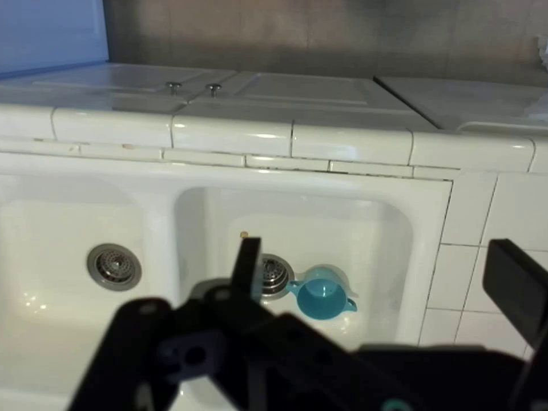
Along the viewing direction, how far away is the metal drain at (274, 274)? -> Around 85.2 centimetres.
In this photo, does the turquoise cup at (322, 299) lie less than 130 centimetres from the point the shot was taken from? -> yes
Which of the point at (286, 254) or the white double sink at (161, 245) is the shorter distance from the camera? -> That's the white double sink at (161, 245).
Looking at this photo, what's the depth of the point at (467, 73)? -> Maybe 111.9 centimetres.
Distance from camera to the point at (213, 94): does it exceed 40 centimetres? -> yes
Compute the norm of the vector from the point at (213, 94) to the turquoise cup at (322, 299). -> Somewhere around 44.8 centimetres.
